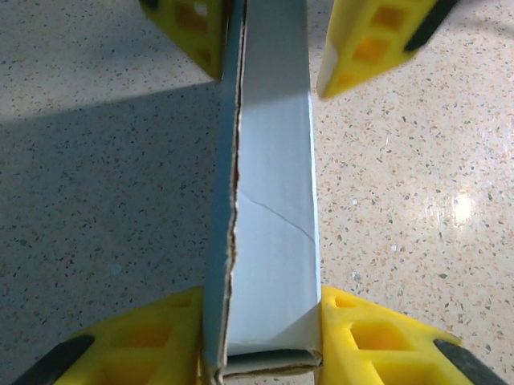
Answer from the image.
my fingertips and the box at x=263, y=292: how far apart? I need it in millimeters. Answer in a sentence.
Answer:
Distance from the claw tips to the box is estimated at 19 mm.
